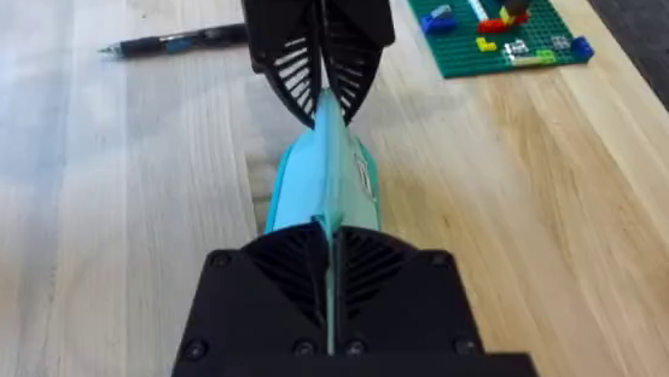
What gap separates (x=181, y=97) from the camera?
379mm

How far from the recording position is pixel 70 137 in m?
0.348

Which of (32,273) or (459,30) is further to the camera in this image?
(459,30)

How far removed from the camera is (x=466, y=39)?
448 mm

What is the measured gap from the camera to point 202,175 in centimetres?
34.3

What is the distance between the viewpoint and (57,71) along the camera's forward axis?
1.239ft

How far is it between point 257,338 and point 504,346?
0.239 metres

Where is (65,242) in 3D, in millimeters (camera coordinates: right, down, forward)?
(-188, 38, 305)

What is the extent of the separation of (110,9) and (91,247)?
0.247 metres

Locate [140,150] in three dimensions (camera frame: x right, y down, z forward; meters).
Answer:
(-0.154, -0.030, 0.348)

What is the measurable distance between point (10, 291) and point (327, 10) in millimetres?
272

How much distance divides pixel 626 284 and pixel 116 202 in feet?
1.270

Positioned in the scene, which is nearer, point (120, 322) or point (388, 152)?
point (120, 322)

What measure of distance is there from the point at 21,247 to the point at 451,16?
421 millimetres

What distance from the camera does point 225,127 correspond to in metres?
0.368

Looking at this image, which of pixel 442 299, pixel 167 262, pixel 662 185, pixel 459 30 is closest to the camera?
pixel 442 299

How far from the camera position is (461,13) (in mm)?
466

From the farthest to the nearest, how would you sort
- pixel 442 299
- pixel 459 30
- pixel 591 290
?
pixel 459 30
pixel 591 290
pixel 442 299

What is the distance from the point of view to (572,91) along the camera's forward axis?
435 millimetres

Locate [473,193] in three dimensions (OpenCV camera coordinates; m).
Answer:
(0.113, 0.004, 0.363)

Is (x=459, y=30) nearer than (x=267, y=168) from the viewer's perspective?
No

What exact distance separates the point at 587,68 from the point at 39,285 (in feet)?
1.693

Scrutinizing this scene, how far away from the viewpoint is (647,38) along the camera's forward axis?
1756 mm
